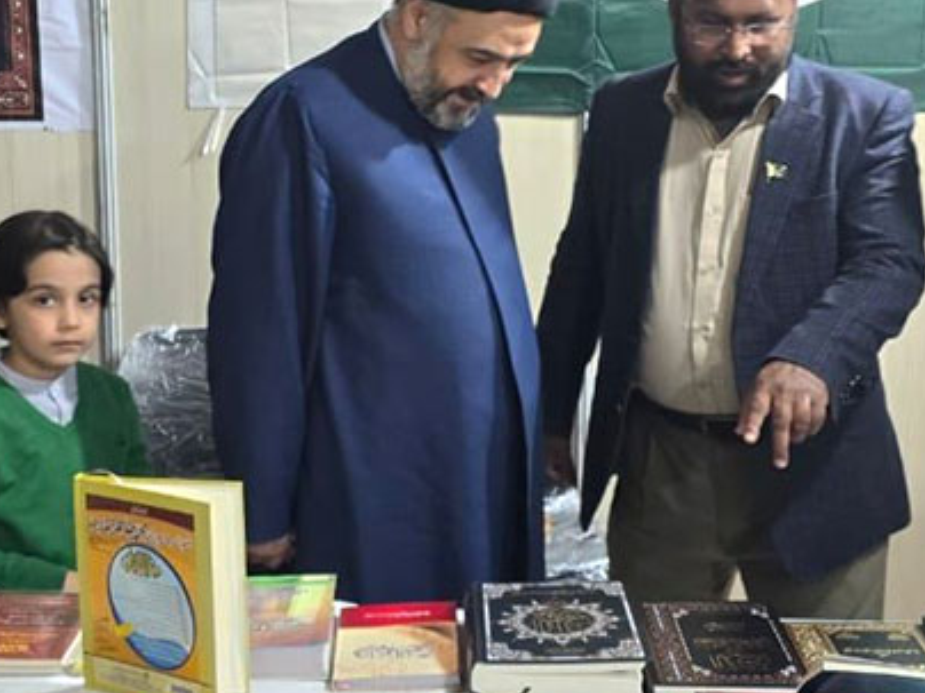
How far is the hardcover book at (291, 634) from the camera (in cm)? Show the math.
Endpoints: (291, 575), (291, 679)
True span ~ 11.0 cm
Span in pixels = 679 - 575 = 104 px
Focal length ~ 1430 px
Depth = focal length * true span / span in pixels = 1430 * 11.0 / 104 = 151.2 cm
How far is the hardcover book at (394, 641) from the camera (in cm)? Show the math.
Endpoints: (330, 650), (460, 645)
True span ~ 14.0 cm
Span in pixels = sqrt((460 - 330)**2 + (650 - 645)**2) = 130 px
Depth = focal length * true span / span in pixels = 1430 * 14.0 / 130 = 154.0 cm
